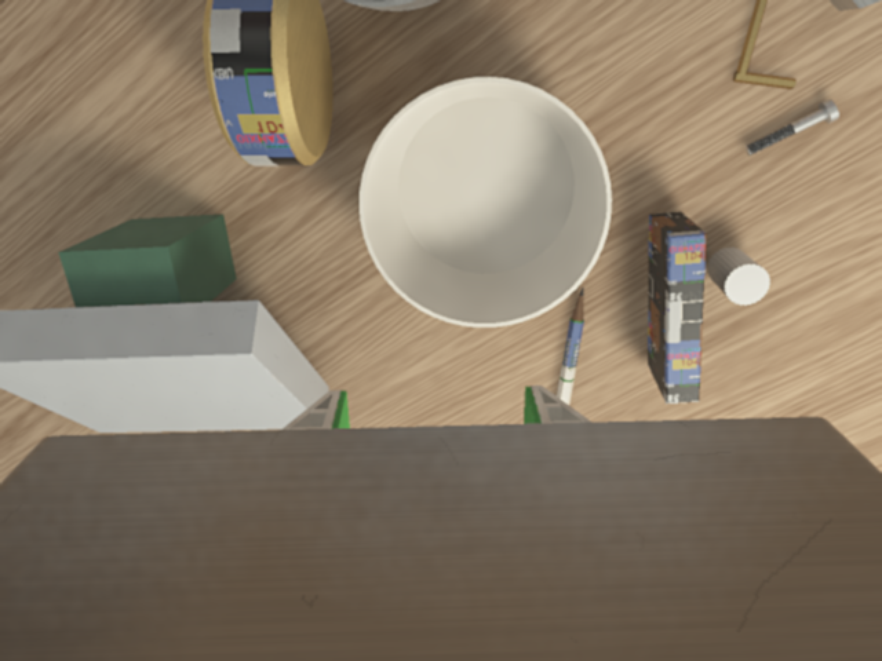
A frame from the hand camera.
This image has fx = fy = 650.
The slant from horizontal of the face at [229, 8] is 36 deg.
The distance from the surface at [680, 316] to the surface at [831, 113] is 12 cm.
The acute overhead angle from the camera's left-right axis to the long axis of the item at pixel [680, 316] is 83 deg.
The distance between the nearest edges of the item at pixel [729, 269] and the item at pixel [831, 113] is 5 cm.
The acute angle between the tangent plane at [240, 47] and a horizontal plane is 15 deg.
